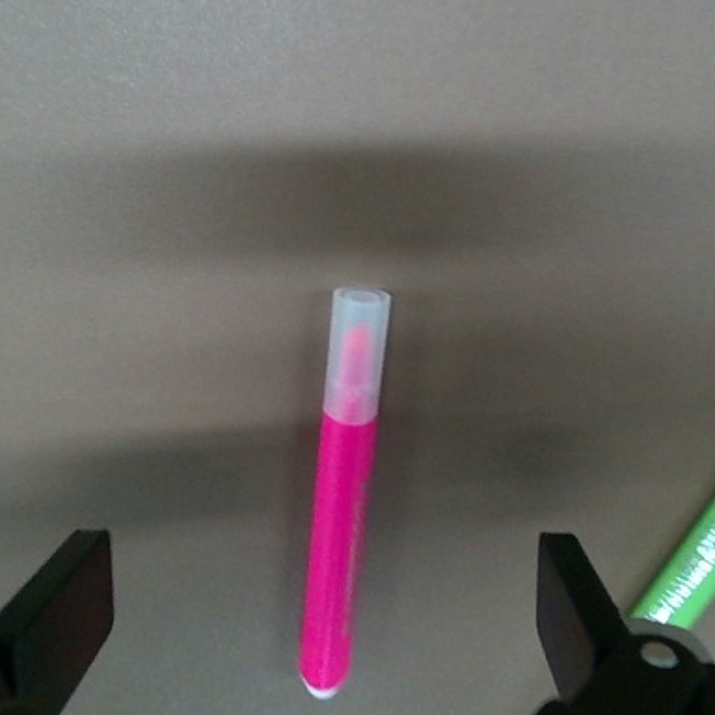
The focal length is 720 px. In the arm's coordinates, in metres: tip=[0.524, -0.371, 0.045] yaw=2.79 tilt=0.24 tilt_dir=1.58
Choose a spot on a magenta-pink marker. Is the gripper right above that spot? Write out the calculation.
Magenta-pink marker: at (343, 512)
Where the gripper would land: (322, 449)
Gap right in the image: about 0.004 m
Gap up in the image: about -0.020 m
Image right, in the arm's axes = (cos(yaw), sin(yaw)) = (cos(2.79), sin(2.79)) = (-0.939, 0.344)
Image up, in the arm's axes = (-sin(yaw), cos(yaw)) = (-0.344, -0.939)
Move = gap right * image right + gap up * image up = 0.004 * (-0.939, 0.344) + (-0.020) * (-0.344, -0.939) = (0.003, 0.020) m
New position = tip + move = (0.524, -0.371) + (0.003, 0.020) = (0.527, -0.351) m
Length of the move = sqrt(0.003^2 + 0.020^2) = 0.02022 m
Lined up (within 0.02 m)? 0.02022 >= 0.02, so no
